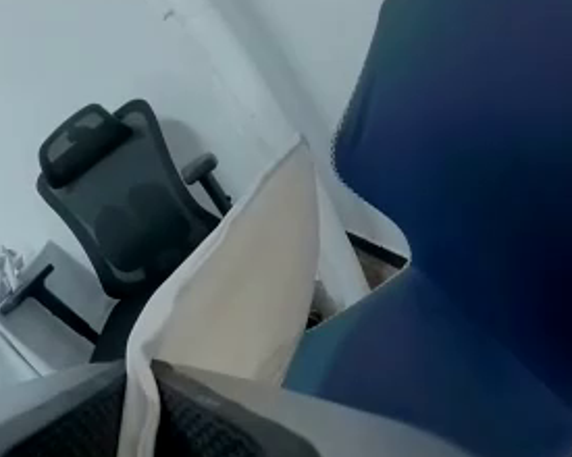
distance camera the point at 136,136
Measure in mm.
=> 910 millimetres
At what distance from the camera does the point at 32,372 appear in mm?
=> 537 millimetres
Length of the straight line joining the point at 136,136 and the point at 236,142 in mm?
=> 389 millimetres
